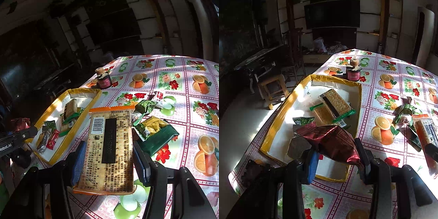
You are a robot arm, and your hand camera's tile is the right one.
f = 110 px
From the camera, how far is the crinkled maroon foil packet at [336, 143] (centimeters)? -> 9 centimeters
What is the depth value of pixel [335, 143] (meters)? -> 0.09 meters
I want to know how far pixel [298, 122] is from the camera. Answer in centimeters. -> 24 centimeters
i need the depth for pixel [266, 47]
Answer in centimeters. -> 242 centimeters
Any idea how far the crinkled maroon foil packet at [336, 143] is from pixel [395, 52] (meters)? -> 2.41 meters
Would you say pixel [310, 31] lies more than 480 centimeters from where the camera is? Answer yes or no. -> no
